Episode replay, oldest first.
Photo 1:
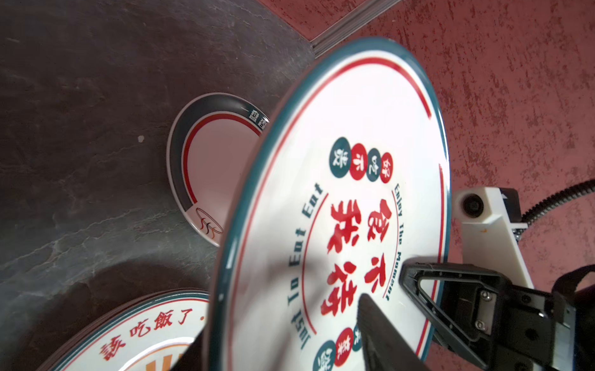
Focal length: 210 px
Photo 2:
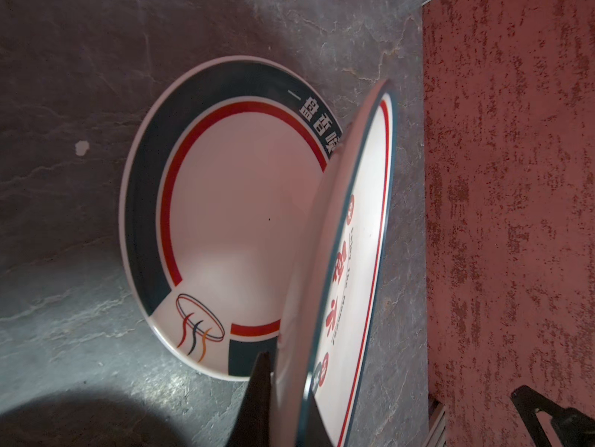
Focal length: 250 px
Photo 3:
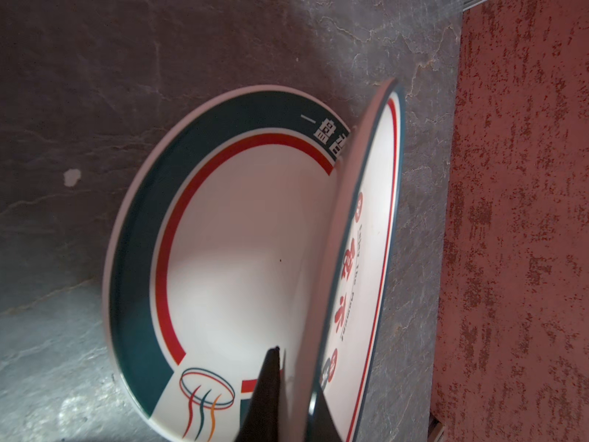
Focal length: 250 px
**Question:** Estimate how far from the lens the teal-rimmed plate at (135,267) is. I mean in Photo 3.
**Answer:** 0.11 m

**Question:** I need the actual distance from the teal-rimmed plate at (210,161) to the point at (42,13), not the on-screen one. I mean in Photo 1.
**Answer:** 0.17 m

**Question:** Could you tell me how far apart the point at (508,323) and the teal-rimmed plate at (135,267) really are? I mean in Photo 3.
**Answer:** 0.54 m

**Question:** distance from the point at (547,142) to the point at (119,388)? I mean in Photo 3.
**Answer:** 0.55 m

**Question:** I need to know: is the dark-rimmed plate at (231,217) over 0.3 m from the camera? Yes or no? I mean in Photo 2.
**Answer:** No

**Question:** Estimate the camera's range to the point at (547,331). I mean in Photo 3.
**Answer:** 0.38 m

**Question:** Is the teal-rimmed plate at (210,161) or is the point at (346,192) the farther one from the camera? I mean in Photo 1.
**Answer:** The teal-rimmed plate at (210,161)

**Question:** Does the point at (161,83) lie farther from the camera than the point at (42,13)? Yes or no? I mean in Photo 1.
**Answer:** Yes

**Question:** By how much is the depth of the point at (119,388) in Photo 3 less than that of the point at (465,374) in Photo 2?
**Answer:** 0.37 m

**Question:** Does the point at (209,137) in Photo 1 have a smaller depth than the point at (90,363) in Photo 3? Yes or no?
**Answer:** No

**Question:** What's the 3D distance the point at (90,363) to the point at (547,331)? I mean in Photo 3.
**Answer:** 0.55 m

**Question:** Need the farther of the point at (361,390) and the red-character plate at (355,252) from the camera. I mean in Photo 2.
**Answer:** The point at (361,390)

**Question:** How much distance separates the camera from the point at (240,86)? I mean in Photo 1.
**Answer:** 0.35 m

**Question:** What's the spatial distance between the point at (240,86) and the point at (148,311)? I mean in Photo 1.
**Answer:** 0.30 m

